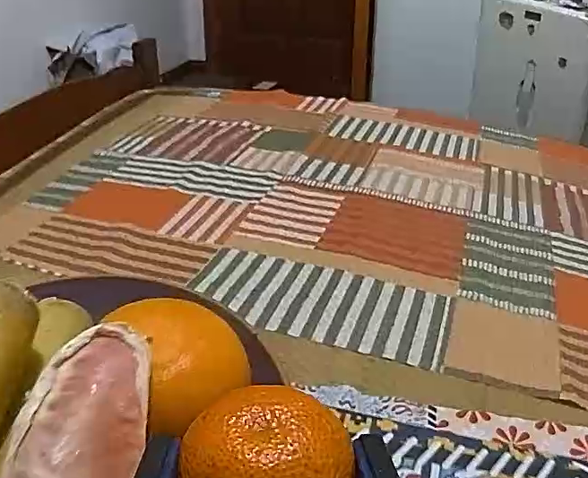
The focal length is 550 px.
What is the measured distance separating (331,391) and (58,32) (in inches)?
71.79

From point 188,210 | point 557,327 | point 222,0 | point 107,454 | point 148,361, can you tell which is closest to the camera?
point 107,454

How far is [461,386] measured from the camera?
1.615ft

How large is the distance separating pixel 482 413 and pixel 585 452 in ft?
0.346

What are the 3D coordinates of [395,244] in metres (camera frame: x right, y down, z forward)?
(0.130, 0.005, 0.705)

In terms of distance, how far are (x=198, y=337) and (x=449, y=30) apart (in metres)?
1.913

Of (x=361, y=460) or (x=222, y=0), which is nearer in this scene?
(x=361, y=460)

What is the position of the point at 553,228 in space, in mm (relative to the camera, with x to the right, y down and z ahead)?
(386, -26, 765)

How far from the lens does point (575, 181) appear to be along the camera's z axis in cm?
92.3

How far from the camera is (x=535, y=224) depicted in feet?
2.528

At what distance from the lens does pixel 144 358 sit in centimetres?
16.1

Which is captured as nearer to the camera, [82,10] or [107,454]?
[107,454]

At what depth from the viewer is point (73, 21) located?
6.127 ft

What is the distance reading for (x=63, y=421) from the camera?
13.5 cm

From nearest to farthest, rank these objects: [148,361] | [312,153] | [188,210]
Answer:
[148,361] < [188,210] < [312,153]

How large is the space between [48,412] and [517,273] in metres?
0.628

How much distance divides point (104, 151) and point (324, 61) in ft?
6.011

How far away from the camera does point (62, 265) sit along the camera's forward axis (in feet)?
2.160

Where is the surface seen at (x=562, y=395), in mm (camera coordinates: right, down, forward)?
(264, 143, 481)

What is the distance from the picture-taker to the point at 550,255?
27.55 inches

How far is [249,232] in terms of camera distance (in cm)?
72.6

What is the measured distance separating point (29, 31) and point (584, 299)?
1.809 meters

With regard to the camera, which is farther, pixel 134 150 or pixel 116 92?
pixel 116 92
